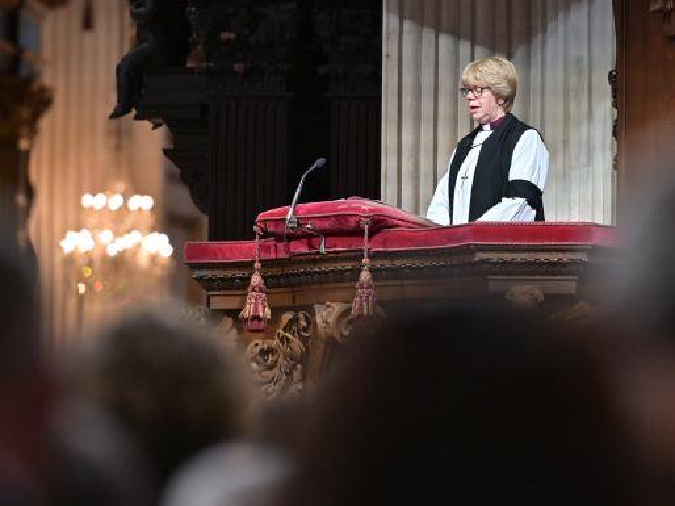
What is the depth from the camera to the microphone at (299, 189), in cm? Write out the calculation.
Edges: (318, 158), (286, 229)
Physical size across the view ≈ 25.8 cm
Size in pixels = √((318 - 286)² + (229 - 158)²) = 78 px
Focal length ≈ 3490 px
Depth = focal length · physical size / size in pixels = 3490 · 25.8 / 78 = 1154.4 cm
